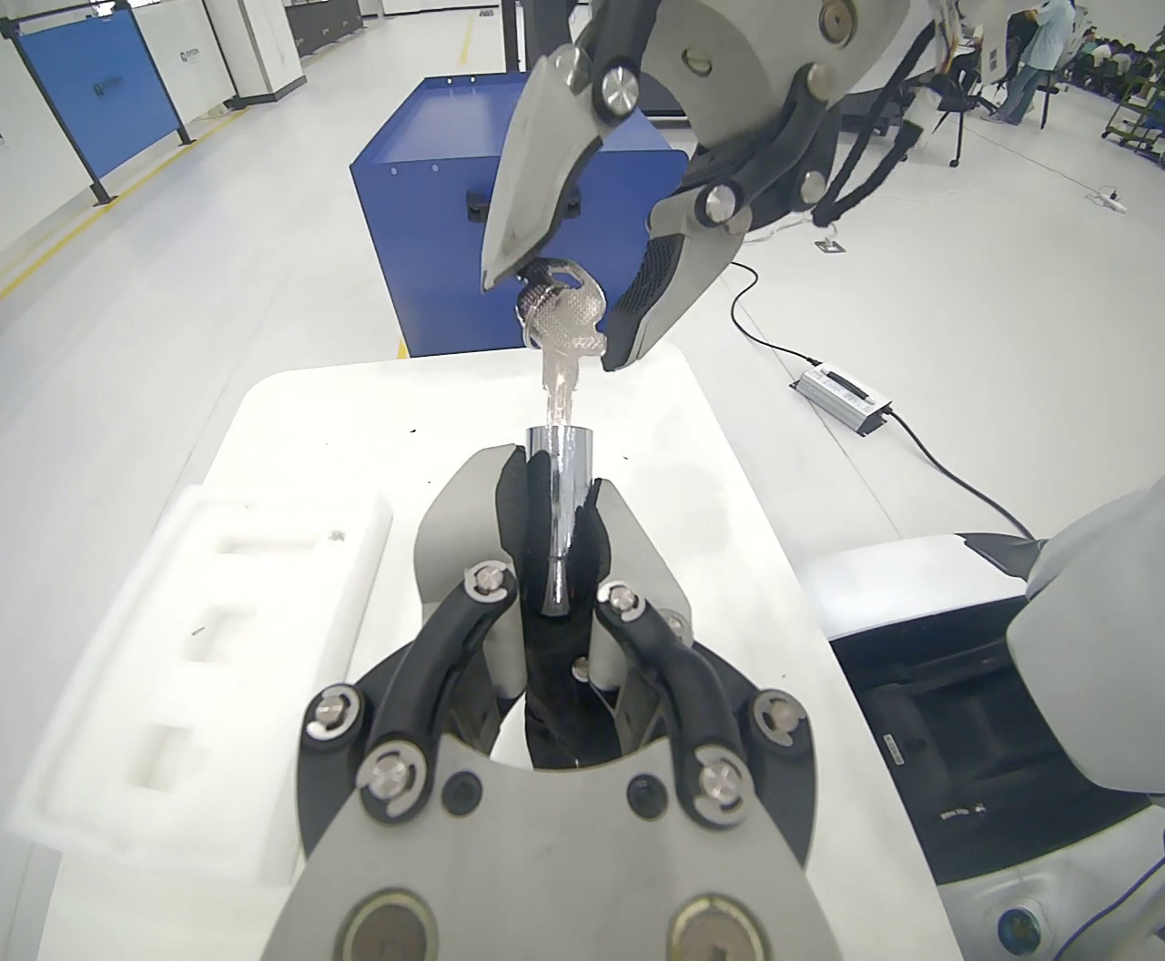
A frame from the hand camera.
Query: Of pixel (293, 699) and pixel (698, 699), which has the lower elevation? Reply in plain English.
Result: It's pixel (293, 699).
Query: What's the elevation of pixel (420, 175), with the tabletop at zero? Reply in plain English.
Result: It's 200 mm up.
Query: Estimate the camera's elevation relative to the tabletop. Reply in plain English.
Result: It's 365 mm up.
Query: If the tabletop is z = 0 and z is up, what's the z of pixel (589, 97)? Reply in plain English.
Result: It's 345 mm up.
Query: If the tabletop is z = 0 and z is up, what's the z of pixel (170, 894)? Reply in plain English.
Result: Its height is 0 mm.
